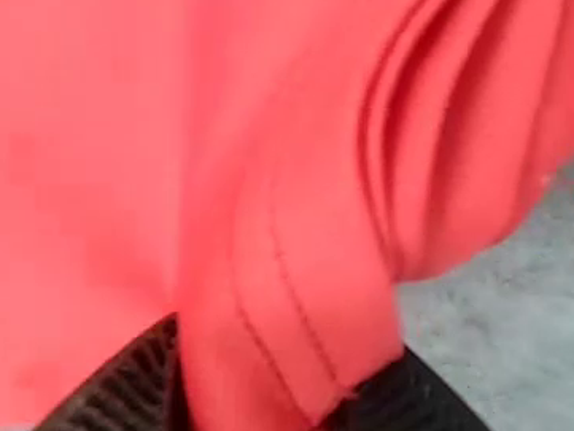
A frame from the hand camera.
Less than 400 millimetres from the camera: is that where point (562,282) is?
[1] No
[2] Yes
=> 2
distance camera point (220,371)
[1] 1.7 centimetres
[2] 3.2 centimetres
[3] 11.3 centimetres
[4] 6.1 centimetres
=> 3
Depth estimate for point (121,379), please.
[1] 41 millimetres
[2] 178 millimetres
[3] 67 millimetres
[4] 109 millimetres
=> 4
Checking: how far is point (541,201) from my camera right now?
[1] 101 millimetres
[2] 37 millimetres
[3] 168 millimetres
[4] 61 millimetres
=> 3
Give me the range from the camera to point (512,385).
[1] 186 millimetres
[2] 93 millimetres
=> 1
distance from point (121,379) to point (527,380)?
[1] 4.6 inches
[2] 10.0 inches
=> 1
